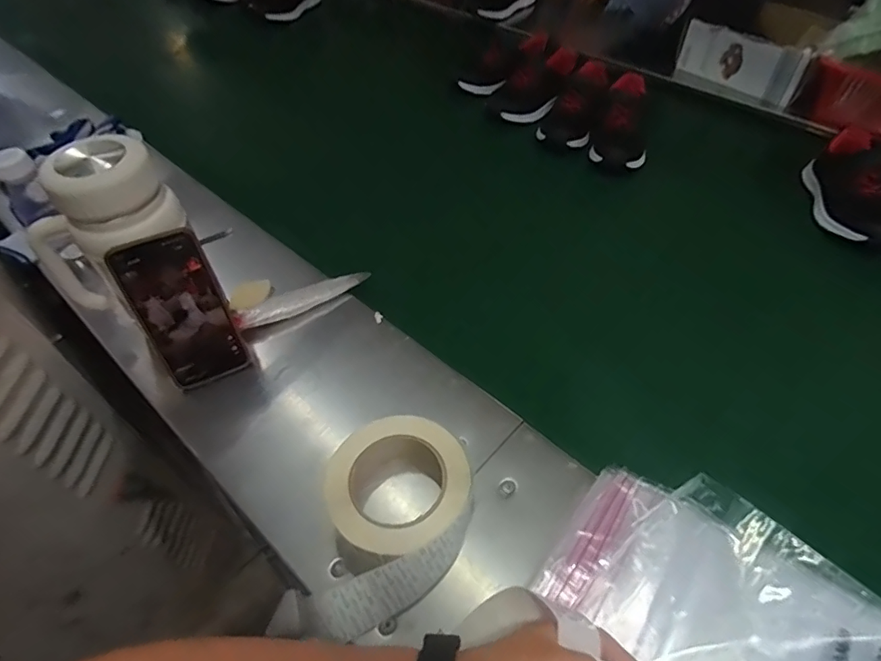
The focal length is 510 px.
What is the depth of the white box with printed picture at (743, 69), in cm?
90.1
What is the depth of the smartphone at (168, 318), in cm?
50.2
